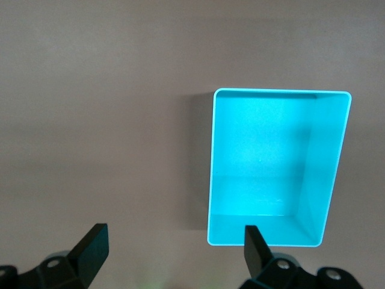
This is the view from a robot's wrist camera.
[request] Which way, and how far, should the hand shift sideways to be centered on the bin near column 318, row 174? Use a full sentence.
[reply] The lateral move that lines the hand up with the bin near column 318, row 174 is 27.5 centimeters to the right.
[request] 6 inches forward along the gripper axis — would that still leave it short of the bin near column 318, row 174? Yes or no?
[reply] yes
